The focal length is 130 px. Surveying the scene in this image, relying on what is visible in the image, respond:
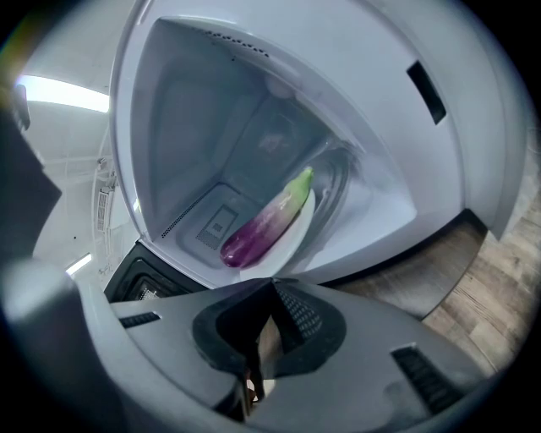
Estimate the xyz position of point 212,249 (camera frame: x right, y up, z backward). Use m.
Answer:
(-0.134, -0.078, -0.266)

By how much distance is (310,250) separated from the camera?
4.47 inches

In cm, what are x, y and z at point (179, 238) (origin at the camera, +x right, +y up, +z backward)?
(-18.1, -4.8, -21.4)

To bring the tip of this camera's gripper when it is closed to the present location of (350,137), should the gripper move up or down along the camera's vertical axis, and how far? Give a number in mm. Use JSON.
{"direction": "up", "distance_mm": 108}

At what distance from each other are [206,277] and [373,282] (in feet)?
0.81

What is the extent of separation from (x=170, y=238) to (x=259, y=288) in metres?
0.21

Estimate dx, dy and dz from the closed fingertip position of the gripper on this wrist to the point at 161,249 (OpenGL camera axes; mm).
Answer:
(-190, -9, -75)

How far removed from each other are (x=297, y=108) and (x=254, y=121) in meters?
0.10

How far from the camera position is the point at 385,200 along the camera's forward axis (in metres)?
0.07

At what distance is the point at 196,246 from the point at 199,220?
0.221ft

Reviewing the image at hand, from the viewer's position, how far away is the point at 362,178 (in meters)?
0.11

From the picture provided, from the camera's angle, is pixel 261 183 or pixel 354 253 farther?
pixel 261 183

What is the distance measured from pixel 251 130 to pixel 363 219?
290 millimetres

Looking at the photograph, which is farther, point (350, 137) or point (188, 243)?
point (188, 243)

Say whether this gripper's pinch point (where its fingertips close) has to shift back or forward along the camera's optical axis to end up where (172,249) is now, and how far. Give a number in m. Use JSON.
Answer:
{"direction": "forward", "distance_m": 0.085}

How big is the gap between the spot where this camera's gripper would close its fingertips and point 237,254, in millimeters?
52

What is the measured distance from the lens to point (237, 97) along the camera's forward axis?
0.563ft

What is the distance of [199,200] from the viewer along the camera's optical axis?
283mm

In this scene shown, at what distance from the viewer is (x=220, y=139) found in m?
0.23

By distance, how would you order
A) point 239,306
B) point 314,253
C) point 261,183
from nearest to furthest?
point 239,306 < point 314,253 < point 261,183

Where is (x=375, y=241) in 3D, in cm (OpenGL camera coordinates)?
(6.4, -1.7, -6.6)

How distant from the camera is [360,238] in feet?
0.25

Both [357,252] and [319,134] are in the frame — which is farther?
[319,134]

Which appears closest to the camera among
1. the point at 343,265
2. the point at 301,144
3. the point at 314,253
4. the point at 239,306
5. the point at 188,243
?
the point at 239,306

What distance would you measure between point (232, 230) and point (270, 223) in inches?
8.61

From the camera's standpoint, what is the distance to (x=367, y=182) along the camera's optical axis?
97 mm

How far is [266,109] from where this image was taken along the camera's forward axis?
22.5 cm
